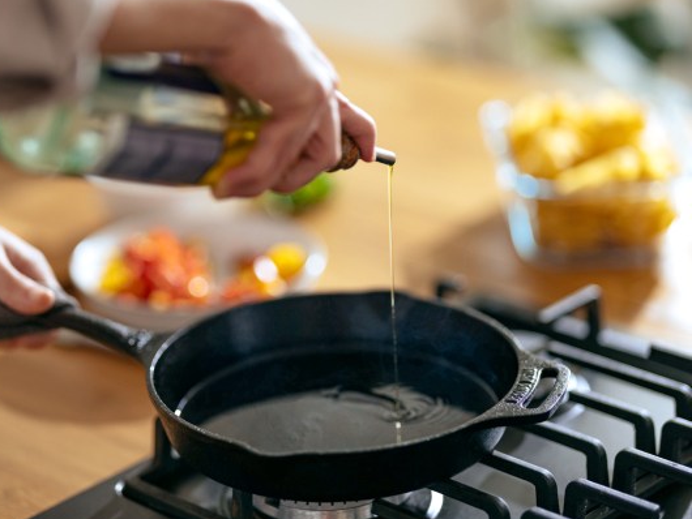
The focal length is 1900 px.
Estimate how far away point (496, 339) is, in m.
1.343
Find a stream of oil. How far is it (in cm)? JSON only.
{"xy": [393, 325], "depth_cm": 140.5}
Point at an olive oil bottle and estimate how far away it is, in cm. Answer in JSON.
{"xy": [137, 125], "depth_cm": 144.3}
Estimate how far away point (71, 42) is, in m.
1.161
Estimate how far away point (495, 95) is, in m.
2.068
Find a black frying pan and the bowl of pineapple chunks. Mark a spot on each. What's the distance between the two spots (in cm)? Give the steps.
Black frying pan: at (333, 390), depth ~ 138.2 cm
Bowl of pineapple chunks: at (582, 177), depth ~ 165.9 cm
Gap in the image plane ~ 28.1 cm
Depth gap = 165.9 - 138.2 = 27.7 cm
Distance = sqrt(gap in the image plane**2 + depth gap**2) = sqrt(28.1**2 + 27.7**2) = 39.5 cm
